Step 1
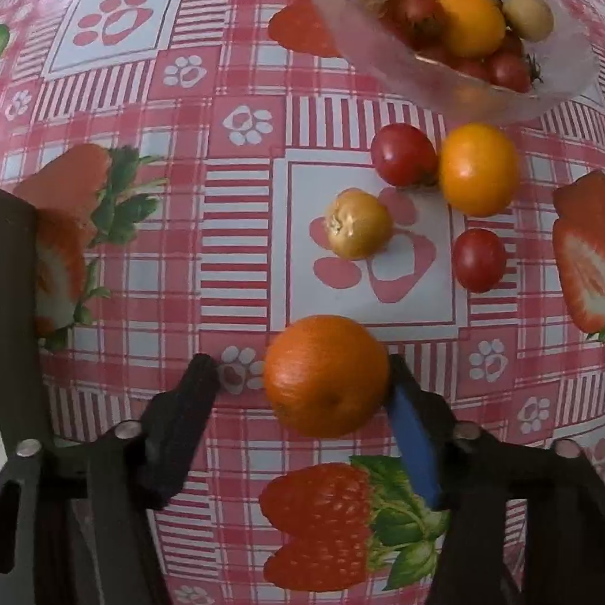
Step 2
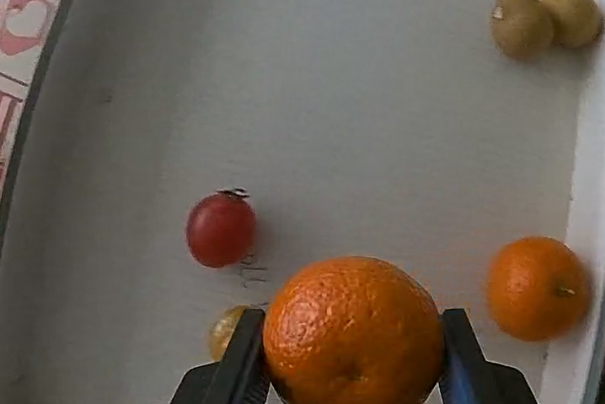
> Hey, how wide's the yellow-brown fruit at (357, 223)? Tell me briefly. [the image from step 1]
Maybe 23 millimeters.
